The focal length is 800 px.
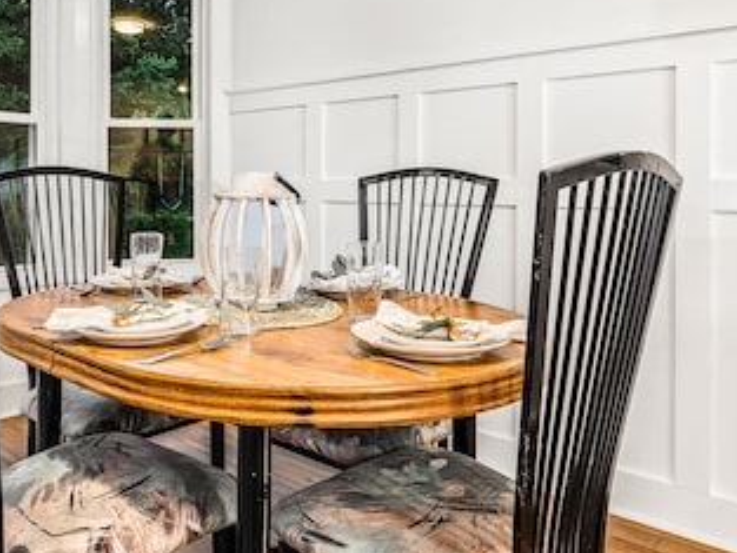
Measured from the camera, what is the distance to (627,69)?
2613 millimetres

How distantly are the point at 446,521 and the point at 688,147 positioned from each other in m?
1.66

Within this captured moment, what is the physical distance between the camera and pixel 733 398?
7.97 ft

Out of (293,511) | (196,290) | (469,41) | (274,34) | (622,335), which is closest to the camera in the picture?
(622,335)

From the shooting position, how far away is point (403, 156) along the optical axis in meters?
3.19

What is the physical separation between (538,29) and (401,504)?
6.55 feet

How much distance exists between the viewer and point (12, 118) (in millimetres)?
3561

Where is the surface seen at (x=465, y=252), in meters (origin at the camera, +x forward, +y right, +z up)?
(2.96, 0.34, 0.08)

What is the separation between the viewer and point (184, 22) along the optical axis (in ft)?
13.3

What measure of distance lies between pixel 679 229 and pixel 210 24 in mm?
2497

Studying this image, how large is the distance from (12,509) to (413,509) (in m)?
0.66

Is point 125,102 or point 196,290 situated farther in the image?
point 125,102

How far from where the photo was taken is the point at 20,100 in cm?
363

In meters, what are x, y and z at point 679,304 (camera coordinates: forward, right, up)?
(2.52, 0.93, -0.09)

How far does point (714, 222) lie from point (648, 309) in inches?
56.6

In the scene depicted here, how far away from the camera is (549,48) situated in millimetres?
2776

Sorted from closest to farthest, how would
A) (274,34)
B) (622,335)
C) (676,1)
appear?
(622,335) → (676,1) → (274,34)

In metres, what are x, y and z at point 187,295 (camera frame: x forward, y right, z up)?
(1.99, -0.46, -0.05)

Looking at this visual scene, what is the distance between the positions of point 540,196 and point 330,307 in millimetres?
917

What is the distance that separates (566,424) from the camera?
105 centimetres

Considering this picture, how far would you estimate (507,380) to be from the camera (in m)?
1.19

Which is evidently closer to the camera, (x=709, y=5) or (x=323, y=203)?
(x=709, y=5)
